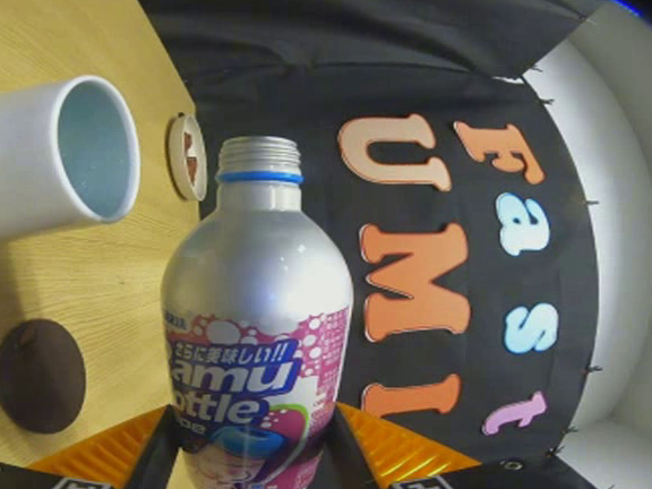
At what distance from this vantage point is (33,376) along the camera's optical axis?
0.546 feet

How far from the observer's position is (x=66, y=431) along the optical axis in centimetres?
19.0

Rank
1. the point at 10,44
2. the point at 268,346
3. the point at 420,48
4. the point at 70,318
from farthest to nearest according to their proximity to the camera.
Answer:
the point at 420,48
the point at 70,318
the point at 10,44
the point at 268,346

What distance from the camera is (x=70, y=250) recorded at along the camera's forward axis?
241 millimetres

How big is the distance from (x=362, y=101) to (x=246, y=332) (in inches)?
37.51

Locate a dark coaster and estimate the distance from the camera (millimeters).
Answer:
(40, 375), 175 millimeters

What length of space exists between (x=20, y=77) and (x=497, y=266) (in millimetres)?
1021

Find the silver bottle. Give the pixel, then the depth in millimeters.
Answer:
(257, 311), 97 millimeters

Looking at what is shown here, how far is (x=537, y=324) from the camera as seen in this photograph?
3.018 ft

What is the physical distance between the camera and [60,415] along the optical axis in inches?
7.41

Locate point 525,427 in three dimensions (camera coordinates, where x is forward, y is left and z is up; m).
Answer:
(0.892, -0.662, -0.600)

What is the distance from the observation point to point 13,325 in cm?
15.7

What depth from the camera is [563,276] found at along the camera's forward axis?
0.948 metres

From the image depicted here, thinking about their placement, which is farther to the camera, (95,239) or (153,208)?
(153,208)

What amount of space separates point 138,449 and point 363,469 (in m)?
0.071

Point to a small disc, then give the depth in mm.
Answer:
[188,156], 609 mm

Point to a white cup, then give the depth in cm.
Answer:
(8, 164), 8.6 cm

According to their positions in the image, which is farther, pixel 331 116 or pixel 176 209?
pixel 331 116

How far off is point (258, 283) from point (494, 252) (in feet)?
3.120

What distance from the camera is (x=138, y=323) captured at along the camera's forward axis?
38.5 cm

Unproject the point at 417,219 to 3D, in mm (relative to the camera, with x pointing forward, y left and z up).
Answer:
(910, -230, 75)
